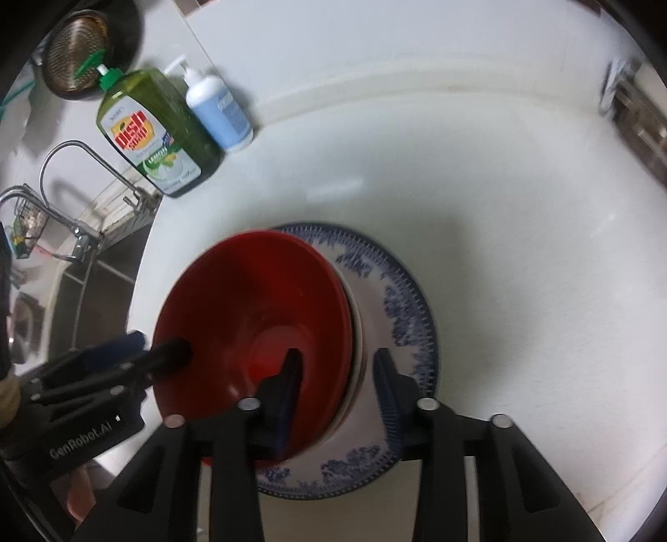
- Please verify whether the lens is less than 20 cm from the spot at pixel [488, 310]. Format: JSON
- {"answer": true}
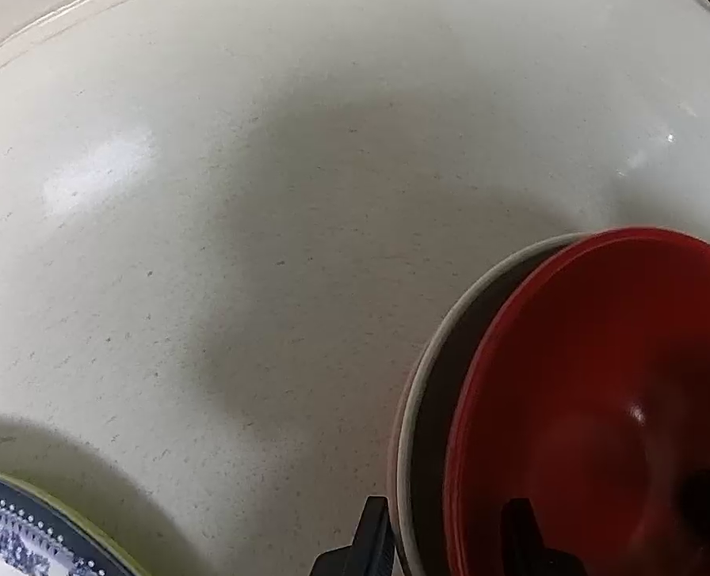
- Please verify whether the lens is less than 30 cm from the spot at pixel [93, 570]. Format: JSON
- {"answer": true}
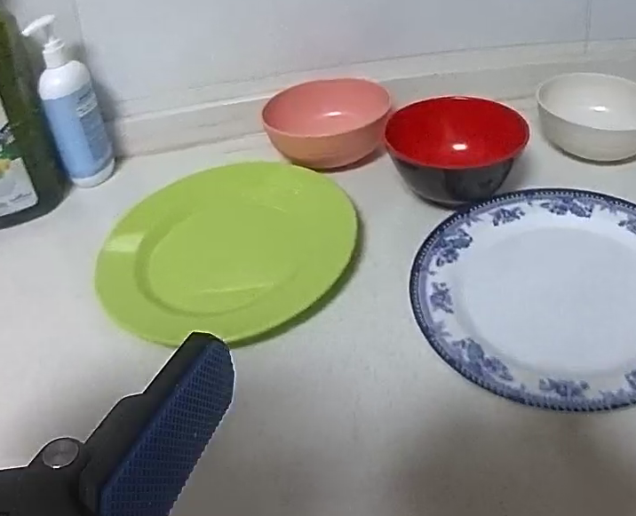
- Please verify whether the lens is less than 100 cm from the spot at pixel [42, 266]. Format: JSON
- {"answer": true}
